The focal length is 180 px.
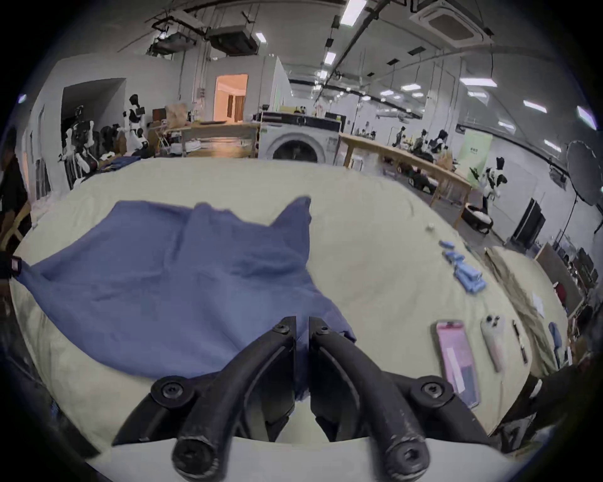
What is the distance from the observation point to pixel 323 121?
109.4 centimetres

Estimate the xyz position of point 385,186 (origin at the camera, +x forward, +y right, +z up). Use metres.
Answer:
(0.765, 0.402, 0.258)

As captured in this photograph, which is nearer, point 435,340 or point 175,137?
point 435,340

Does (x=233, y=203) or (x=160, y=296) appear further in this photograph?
(x=233, y=203)

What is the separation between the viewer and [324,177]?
0.689 m

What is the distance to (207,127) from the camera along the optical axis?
1.146 metres

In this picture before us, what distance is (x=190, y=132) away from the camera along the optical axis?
1180 millimetres

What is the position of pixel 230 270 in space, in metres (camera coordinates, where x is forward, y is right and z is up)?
(0.234, -0.099, -0.041)

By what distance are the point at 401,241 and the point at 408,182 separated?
417.6 cm

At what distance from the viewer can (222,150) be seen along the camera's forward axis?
161.8cm

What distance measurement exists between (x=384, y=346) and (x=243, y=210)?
381mm

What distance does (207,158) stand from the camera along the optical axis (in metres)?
0.806

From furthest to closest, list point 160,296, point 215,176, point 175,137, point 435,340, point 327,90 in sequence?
point 327,90, point 175,137, point 215,176, point 435,340, point 160,296

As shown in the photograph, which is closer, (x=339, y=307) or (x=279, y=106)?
(x=339, y=307)

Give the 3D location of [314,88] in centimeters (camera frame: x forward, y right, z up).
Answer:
(547.0, 53.0, 618.7)

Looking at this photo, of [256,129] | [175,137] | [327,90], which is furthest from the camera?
[327,90]

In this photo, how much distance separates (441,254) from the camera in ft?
1.266

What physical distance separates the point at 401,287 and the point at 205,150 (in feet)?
6.805

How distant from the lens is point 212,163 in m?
0.721

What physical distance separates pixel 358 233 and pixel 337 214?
85 mm

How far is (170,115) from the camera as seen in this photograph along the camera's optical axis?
3.269 feet

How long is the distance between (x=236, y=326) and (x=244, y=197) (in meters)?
0.371

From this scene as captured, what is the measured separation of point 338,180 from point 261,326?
0.647m
